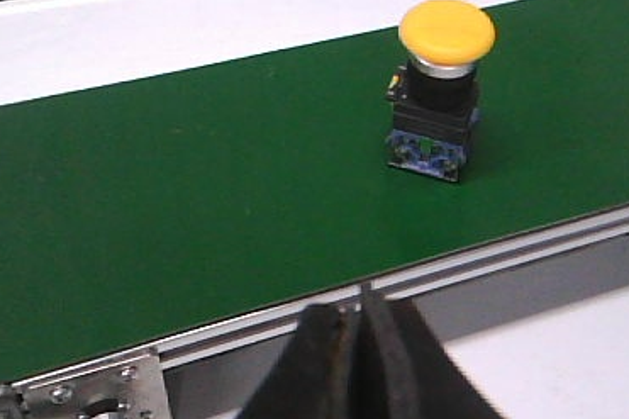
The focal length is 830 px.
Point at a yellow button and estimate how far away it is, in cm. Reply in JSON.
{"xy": [445, 33], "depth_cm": 31.0}
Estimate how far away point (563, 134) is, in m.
0.394
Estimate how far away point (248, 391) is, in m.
0.376
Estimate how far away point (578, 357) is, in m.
0.391
